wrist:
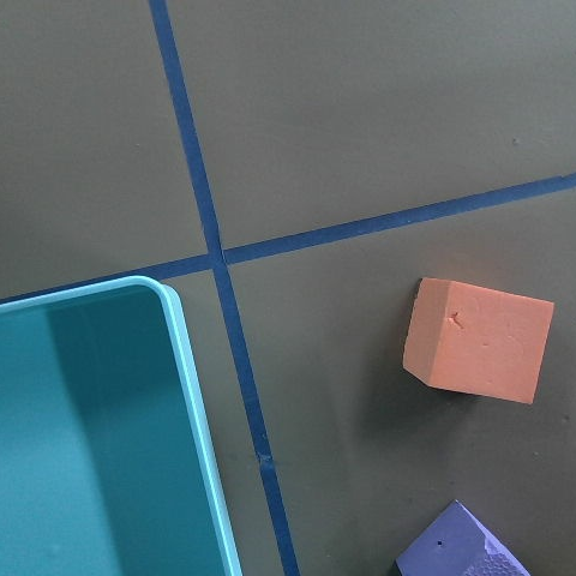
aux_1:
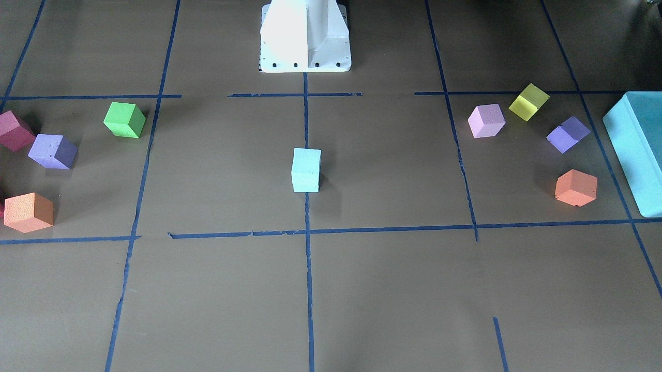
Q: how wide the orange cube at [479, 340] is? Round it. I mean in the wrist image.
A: approx. 8 centimeters
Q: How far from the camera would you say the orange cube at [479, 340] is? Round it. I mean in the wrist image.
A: approx. 31 centimeters
